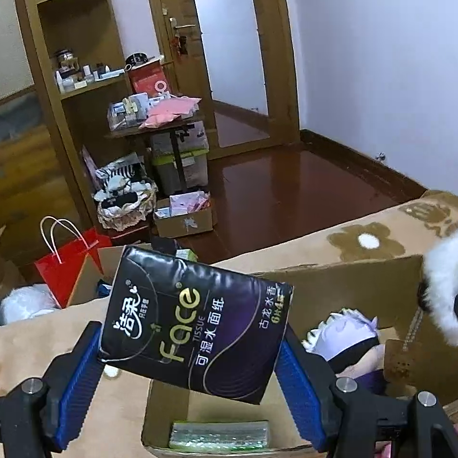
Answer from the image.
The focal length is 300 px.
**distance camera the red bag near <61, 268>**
77cm

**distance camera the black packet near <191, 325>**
10cm

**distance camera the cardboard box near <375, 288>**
24cm

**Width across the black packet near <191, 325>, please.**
4cm

